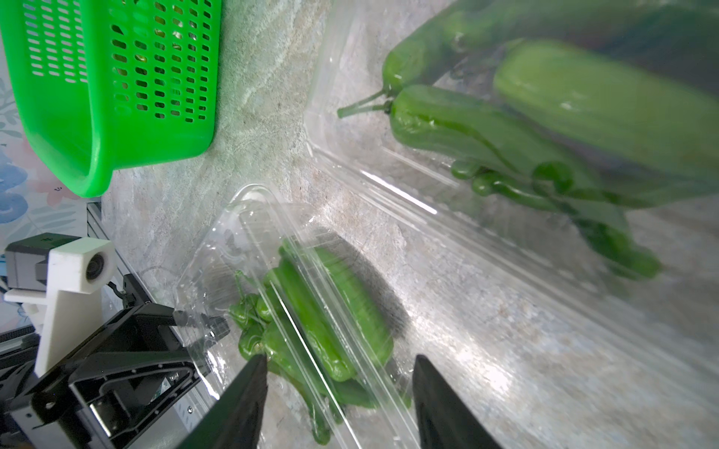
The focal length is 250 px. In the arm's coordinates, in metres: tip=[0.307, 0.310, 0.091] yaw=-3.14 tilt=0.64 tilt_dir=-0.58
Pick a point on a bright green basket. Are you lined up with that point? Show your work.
Bright green basket: at (113, 64)
Going straight down, the gripper lands at: (410, 295)
Offset right in the picture: about -0.160 m
Offset up in the picture: about 0.132 m
Picture right, in the arm's axes = (cos(yaw), sin(yaw)) = (cos(-3.14), sin(-3.14)) = (-1.000, -0.002)
Picture up, in the arm's axes = (-sin(yaw), cos(yaw)) = (0.002, -1.000)
Move = offset right * picture right + offset up * picture up = -0.160 * (-1.000, -0.002) + 0.132 * (0.002, -1.000) = (0.160, -0.132) m
Target = tip + move = (0.307, 0.310) + (0.160, -0.132) = (0.467, 0.178) m
Length of the move = sqrt(0.160^2 + (-0.132)^2) = 0.207 m
Lined up (within 0.02 m)? 0.207 >= 0.02, so no
